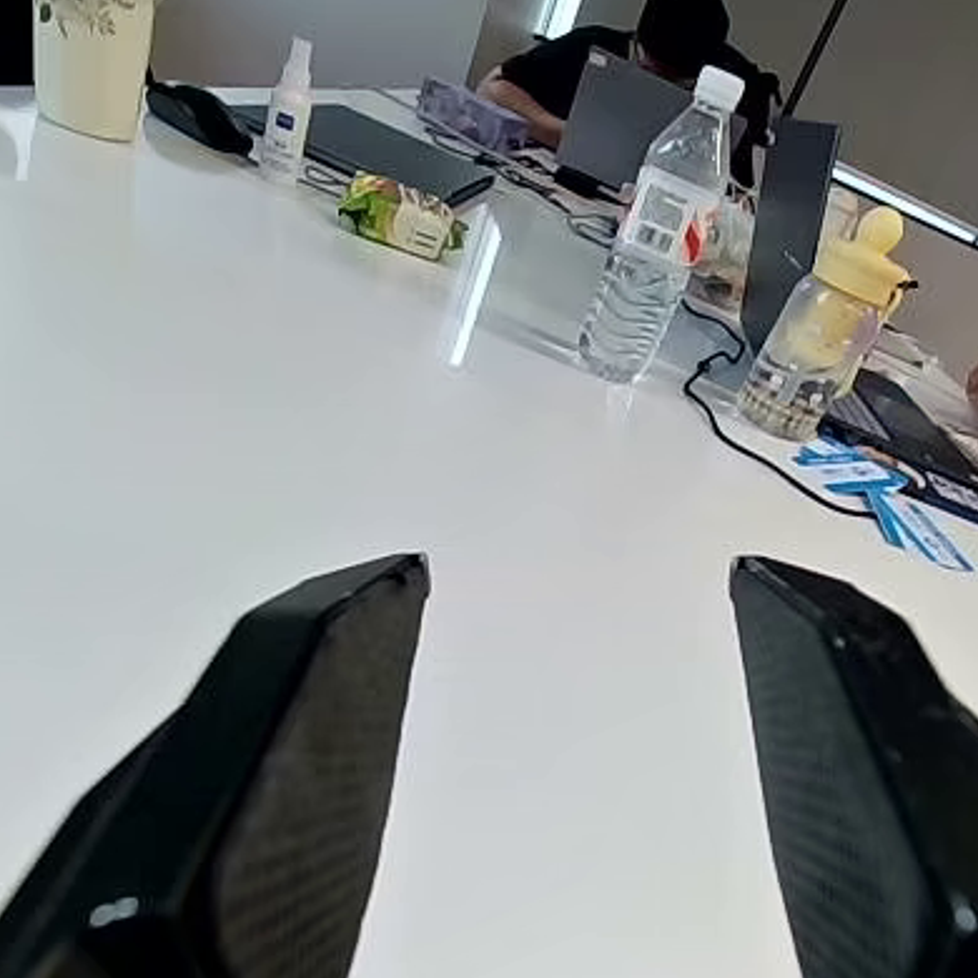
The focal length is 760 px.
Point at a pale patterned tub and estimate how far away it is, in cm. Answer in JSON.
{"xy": [96, 26], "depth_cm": 56.3}
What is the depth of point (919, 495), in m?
0.70
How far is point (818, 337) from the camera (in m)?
0.66
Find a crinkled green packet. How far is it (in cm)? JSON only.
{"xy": [399, 216], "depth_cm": 68.7}
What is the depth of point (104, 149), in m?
0.61
